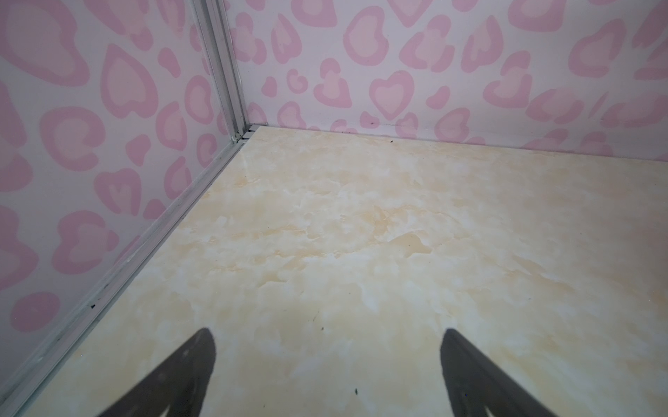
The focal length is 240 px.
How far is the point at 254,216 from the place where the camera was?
280 mm

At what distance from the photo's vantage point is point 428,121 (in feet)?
1.41

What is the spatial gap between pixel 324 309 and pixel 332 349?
3.0cm

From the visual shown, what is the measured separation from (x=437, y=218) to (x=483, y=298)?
93 mm

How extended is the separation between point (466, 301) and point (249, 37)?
46.5cm

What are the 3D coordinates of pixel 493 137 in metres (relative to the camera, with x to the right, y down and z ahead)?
(0.280, -0.117, 0.427)

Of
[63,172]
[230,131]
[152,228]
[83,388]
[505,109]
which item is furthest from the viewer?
[230,131]

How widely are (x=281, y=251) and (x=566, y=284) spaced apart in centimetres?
27.2

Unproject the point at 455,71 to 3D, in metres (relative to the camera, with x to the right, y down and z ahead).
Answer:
(0.188, -0.200, 0.374)

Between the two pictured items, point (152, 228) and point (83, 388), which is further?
point (152, 228)

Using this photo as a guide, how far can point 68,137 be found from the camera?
0.729ft

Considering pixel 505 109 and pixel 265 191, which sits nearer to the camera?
pixel 265 191

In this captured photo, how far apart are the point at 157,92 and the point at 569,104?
0.61 metres

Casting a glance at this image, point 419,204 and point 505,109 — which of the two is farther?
point 505,109

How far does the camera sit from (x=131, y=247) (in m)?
0.30

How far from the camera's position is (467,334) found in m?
0.19

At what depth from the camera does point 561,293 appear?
22.1cm

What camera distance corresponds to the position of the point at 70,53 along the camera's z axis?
0.21 m

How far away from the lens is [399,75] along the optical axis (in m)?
0.39

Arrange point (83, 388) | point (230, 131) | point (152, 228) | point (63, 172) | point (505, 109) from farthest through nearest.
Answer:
1. point (230, 131)
2. point (505, 109)
3. point (152, 228)
4. point (63, 172)
5. point (83, 388)

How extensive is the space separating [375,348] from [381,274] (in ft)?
0.21

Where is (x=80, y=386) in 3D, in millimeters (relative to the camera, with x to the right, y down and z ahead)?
(-183, 120, 162)

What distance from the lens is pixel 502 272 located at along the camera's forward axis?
0.23 metres
